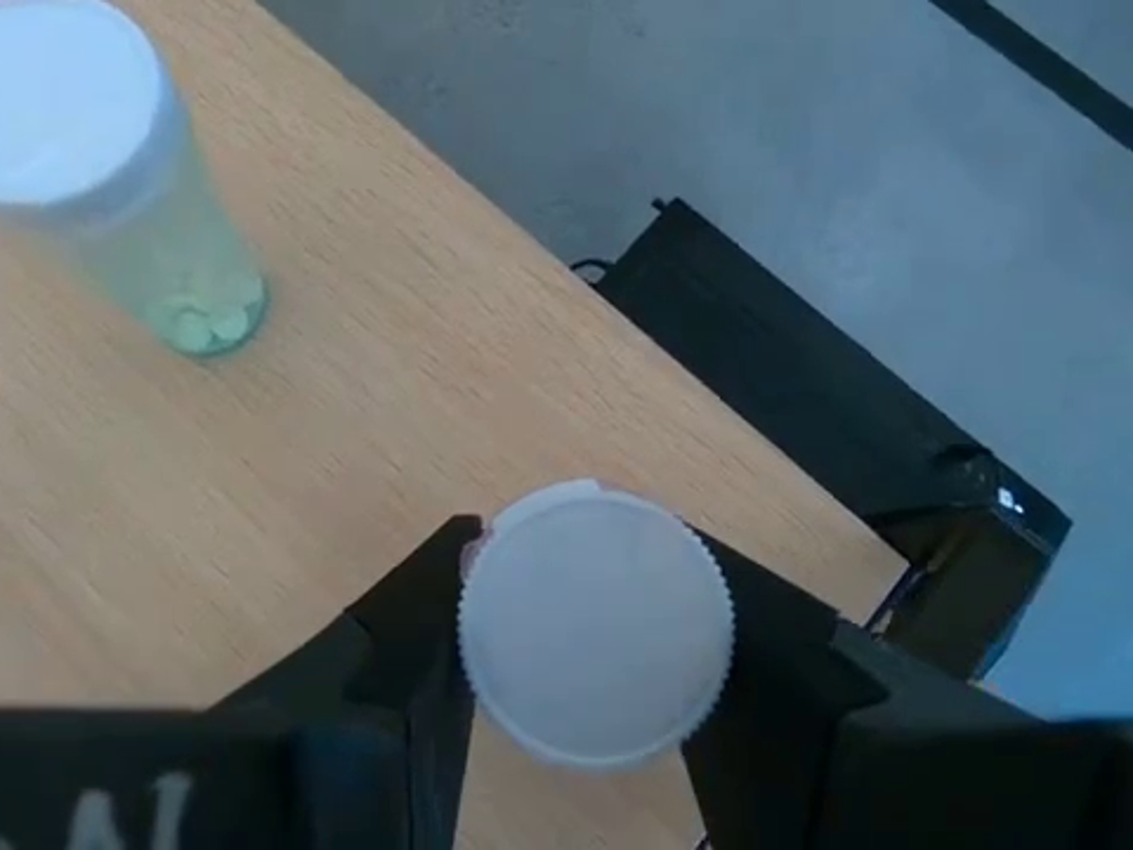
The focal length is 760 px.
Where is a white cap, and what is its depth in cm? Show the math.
Pixel: (593, 626)
Edges: (597, 482), (597, 768)
Size in the image = 768 - 482 = 286 px
Actual size: about 2.8 cm
Distance = focal length * actual size / size in the image = 760 * 2.8 / 286 = 7.4 cm
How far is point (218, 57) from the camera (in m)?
0.15
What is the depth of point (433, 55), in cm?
72.3
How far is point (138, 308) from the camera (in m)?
0.11
